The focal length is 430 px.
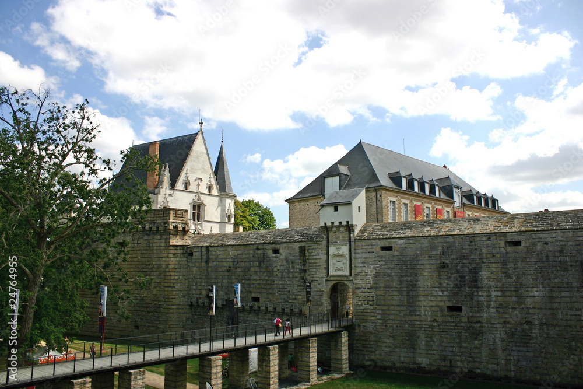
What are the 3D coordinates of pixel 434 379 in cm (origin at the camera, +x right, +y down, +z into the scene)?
(640, 829, 1941)

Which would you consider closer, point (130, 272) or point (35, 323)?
point (35, 323)

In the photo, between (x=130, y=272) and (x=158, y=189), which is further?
(x=158, y=189)

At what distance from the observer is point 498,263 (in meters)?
19.4

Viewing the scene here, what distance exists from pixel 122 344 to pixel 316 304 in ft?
41.0

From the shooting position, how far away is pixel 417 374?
2027 cm

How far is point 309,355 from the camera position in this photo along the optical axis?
19516 mm

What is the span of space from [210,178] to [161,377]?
74.5ft

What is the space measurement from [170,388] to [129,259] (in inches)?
579

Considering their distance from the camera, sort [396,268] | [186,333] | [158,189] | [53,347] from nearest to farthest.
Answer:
[53,347]
[396,268]
[186,333]
[158,189]

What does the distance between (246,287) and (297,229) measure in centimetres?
464

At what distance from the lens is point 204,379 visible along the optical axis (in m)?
16.7

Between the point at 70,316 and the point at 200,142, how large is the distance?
74.7 feet

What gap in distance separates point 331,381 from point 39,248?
555 inches

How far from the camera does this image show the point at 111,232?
2048 centimetres

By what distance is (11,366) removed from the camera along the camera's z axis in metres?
13.9

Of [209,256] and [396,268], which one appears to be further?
[209,256]

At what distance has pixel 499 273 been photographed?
1928cm

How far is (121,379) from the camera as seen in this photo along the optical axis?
15031 millimetres

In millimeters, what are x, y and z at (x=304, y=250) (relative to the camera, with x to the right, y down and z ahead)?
(742, 3166, 24547)

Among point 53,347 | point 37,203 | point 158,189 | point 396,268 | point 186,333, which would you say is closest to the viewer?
point 53,347

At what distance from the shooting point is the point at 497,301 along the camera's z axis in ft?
62.6

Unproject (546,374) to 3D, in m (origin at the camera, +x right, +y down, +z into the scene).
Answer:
(10.36, 7.32, 17.62)
